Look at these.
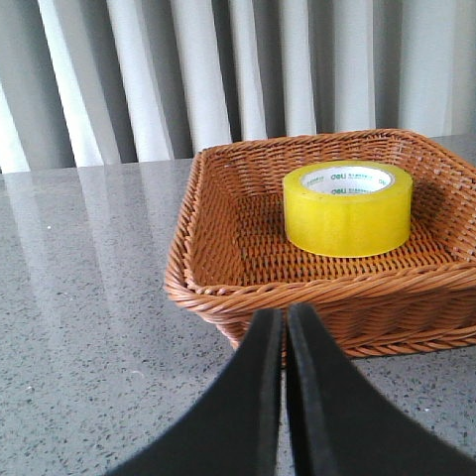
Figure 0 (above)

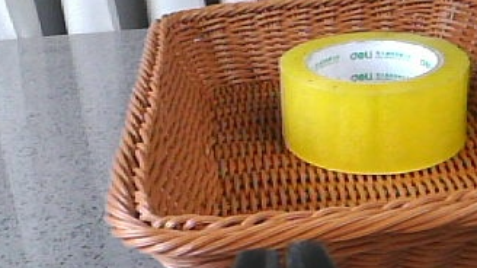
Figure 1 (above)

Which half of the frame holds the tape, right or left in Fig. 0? right
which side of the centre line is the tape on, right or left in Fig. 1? right
